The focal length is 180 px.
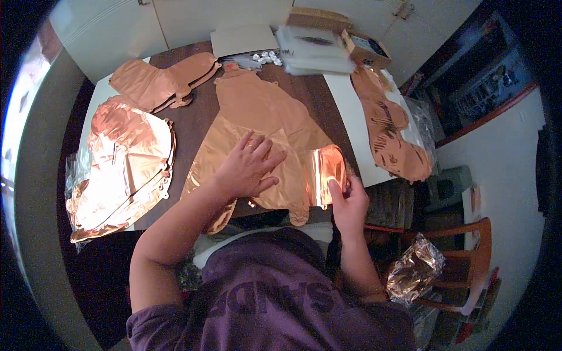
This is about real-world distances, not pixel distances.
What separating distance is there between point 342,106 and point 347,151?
0.14 metres

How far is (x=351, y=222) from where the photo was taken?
301 mm

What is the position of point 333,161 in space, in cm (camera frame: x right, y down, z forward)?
(11.9, -1.9, 36.6)

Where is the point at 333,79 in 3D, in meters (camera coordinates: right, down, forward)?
(0.171, -0.275, 0.477)

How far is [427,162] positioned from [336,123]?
0.36m

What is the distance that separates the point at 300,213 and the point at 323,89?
13.66 inches

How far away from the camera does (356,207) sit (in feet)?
0.99

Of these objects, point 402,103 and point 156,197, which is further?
point 402,103

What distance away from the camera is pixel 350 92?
47.5cm

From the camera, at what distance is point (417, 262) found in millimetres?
584

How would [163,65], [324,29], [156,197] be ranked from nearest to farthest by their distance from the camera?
[156,197] < [163,65] < [324,29]

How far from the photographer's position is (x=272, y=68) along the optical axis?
45.4cm

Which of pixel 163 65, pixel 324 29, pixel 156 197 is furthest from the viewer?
pixel 324 29

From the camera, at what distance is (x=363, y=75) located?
1.622 ft

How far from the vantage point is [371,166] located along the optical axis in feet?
1.40

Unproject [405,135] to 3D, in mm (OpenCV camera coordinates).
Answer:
(423, -114, 470)

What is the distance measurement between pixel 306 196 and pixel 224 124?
0.797ft

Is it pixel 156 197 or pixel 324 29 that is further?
pixel 324 29

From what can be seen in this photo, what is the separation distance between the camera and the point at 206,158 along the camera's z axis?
36.9 cm

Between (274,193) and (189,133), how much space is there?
0.779 feet

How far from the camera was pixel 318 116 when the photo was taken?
437 millimetres

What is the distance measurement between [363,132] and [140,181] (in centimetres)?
57.6
